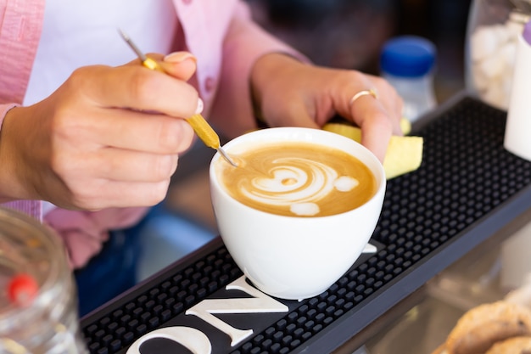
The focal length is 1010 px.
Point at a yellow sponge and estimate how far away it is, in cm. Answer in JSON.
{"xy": [396, 148], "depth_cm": 69.0}
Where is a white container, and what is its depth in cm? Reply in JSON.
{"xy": [410, 73], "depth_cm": 95.9}
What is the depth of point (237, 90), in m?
0.844
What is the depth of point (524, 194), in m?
0.698
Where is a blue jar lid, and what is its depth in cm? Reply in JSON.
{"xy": [407, 56], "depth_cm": 95.4}
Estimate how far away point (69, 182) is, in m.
0.572
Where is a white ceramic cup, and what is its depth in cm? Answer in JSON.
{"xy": [294, 238], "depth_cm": 55.4}
